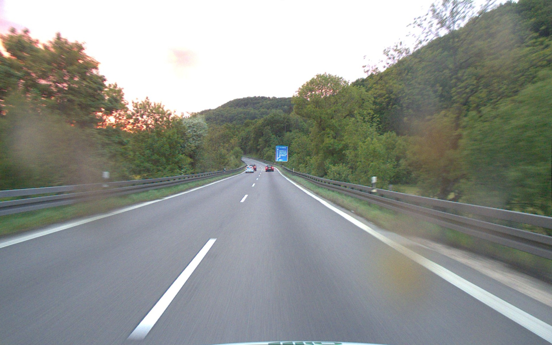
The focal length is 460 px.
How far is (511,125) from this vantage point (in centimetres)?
1887

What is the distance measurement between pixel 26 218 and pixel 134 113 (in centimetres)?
4608

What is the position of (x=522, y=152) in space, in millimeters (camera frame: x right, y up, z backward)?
(9834, 664, -18890)

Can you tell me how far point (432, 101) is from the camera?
3844 cm

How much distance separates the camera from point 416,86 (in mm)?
37512

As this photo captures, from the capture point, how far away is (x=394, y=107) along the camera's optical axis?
38.4 metres

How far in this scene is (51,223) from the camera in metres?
12.5

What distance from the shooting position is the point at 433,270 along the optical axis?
7416 mm

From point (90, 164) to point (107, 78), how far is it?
6604mm

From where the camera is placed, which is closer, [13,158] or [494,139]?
[13,158]

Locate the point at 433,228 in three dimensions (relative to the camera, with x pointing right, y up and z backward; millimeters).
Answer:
(4135, -1515, -12499)

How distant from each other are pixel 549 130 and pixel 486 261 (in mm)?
12688

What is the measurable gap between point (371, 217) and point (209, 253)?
7.67 m

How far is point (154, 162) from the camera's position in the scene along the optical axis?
52135 millimetres

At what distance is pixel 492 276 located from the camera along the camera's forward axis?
6954 millimetres

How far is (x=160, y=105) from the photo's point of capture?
56.0 metres

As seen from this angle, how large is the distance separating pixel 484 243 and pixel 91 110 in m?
25.4

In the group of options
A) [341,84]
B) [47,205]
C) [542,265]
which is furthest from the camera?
[341,84]

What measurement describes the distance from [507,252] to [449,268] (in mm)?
1839

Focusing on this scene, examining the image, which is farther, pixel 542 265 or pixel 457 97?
pixel 457 97

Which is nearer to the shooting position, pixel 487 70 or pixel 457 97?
pixel 487 70

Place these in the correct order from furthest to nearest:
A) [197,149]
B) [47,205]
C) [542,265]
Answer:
[197,149]
[47,205]
[542,265]

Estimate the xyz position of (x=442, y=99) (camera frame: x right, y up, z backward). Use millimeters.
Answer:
(13072, 5454, -37581)
